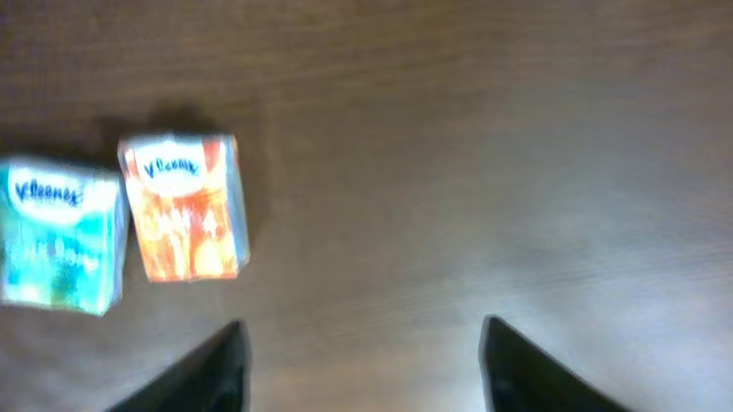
Q: Where's the packet near column 179, row 166 relative to the claw, left or right? Reply in plain English.
A: For alignment with the packet near column 179, row 166, the direction of travel is left.
Q: Report the depth value at the packet near column 179, row 166. Reply in plain English.
A: In this image, the depth of the packet near column 179, row 166 is roughly 18.2 centimetres.
Q: Up or down from the gripper's aim in the wrist cam: how far to the packet near column 179, row 166? Reply in plain English.
A: In the gripper frame, the vertical correction needed to align with the packet near column 179, row 166 is 1.0 centimetres up.
